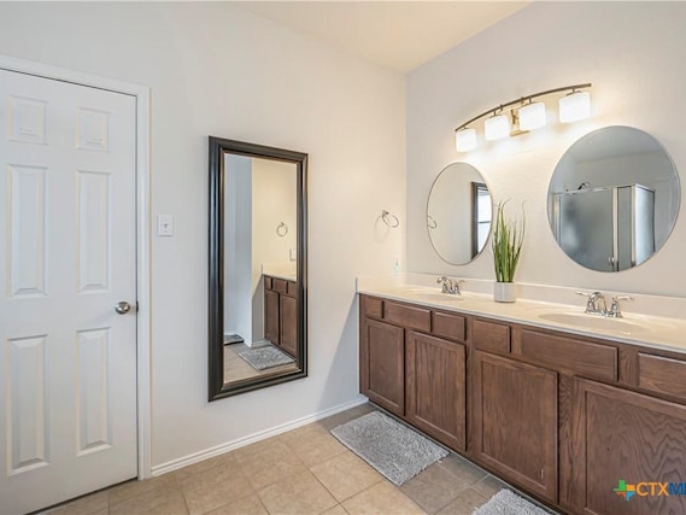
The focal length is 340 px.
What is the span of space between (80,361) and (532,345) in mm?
2148

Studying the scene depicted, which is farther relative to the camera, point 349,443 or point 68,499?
point 349,443

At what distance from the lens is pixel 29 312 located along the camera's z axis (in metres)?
1.51

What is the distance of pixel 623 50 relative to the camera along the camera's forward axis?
1.79 m

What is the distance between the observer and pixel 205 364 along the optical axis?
1.95 metres

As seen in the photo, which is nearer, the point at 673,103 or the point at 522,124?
the point at 673,103

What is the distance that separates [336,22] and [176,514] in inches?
113

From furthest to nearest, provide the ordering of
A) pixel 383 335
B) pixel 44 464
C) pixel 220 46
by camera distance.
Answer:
1. pixel 383 335
2. pixel 220 46
3. pixel 44 464

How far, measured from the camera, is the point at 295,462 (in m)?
1.95

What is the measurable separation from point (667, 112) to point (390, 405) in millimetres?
2208

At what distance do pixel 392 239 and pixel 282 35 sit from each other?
1650 mm

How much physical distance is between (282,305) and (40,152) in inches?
58.0

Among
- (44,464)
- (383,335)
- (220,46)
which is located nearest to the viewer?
(44,464)

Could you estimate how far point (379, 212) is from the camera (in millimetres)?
2769

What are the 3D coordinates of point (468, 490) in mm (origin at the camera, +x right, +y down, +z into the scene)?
(625, 1165, 1743)

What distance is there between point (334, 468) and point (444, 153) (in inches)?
88.9

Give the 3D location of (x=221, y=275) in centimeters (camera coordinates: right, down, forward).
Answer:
(-70, 10, 196)

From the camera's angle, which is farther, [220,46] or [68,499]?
[220,46]

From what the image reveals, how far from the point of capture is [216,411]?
200 cm

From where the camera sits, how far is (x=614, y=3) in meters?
1.81

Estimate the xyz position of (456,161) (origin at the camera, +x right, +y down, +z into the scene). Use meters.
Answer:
(0.84, -0.72, 2.58)

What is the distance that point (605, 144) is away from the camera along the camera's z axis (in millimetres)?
1847

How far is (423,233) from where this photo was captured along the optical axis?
2.82m
